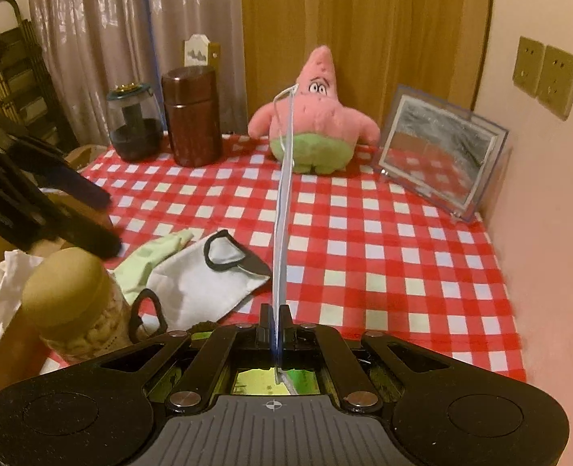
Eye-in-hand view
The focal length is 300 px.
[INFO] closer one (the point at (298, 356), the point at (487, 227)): point at (298, 356)
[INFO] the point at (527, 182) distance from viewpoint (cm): 34.6
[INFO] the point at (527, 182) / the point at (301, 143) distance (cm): 38.6
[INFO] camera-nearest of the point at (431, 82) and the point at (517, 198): point at (517, 198)
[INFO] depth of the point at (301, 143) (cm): 51.3
